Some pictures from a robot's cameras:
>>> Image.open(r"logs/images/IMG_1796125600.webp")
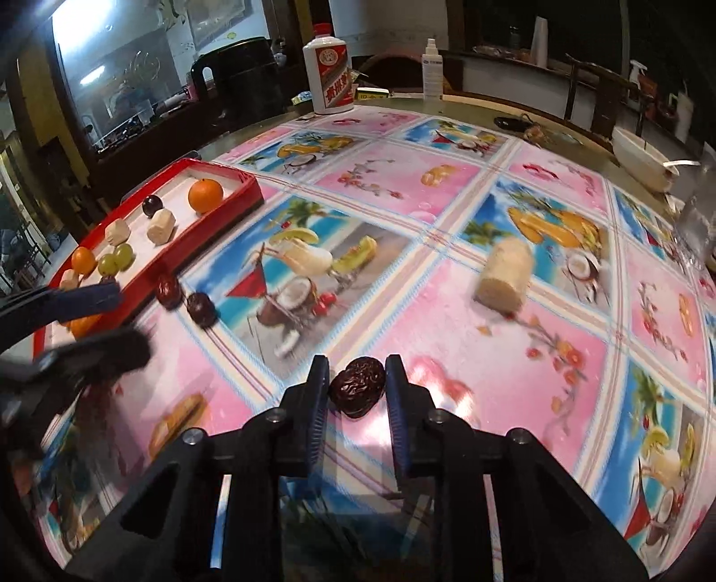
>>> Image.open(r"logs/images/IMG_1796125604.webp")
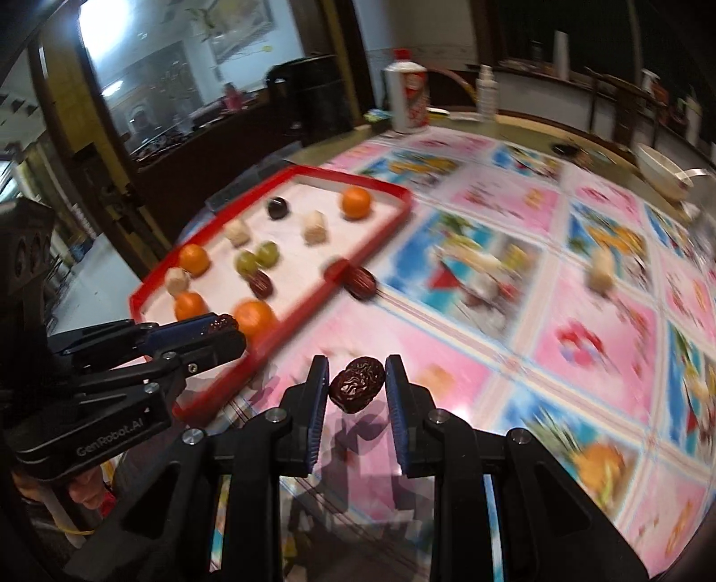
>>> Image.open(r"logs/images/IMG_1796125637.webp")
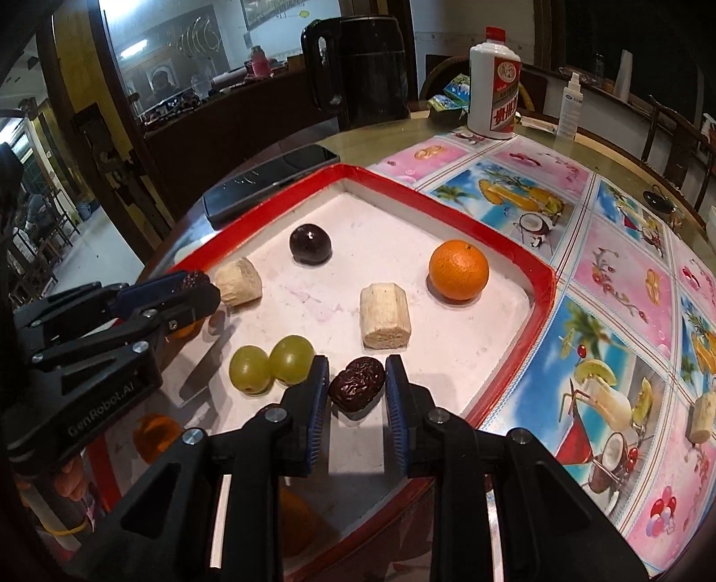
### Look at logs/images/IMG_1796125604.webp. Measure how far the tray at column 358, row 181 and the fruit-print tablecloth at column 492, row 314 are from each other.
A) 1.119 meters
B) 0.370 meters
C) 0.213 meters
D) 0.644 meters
C)

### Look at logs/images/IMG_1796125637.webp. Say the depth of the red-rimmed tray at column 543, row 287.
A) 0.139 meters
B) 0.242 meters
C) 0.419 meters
A)

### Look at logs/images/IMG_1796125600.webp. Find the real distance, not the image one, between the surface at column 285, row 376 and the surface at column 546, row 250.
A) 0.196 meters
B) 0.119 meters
A)

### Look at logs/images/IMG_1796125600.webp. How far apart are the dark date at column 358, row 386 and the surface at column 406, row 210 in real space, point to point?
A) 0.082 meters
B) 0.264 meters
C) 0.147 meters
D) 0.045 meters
C)

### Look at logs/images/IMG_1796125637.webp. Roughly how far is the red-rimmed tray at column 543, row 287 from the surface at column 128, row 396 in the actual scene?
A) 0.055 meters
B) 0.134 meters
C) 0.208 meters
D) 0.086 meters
C)

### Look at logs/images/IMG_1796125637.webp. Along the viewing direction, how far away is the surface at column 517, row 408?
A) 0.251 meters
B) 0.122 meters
B)

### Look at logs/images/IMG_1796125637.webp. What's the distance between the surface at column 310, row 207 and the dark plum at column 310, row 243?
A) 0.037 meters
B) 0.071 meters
B)

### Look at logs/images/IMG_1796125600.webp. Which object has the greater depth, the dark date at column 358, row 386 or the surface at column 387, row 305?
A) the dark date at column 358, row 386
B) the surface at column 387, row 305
B)

